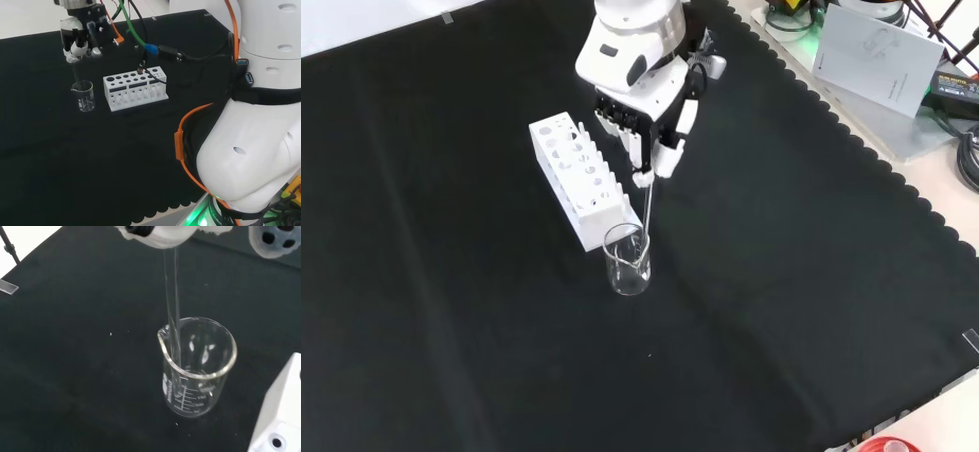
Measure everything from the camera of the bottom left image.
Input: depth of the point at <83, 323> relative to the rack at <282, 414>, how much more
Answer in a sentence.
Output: The extra depth of the point at <83, 323> over the rack at <282, 414> is 6.7 inches.
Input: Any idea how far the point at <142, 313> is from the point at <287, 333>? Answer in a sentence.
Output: The real-world distance between the point at <142, 313> and the point at <287, 333> is approximately 7.9 inches.
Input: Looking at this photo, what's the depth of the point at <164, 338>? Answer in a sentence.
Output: The camera is separated from the point at <164, 338> by 10.9 inches.
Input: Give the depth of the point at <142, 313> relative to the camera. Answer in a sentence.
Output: The point at <142, 313> sits 16.4 inches from the camera.
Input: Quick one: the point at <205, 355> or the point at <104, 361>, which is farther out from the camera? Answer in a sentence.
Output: Between the point at <205, 355> and the point at <104, 361>, the one that lies farther from the camera is the point at <104, 361>.
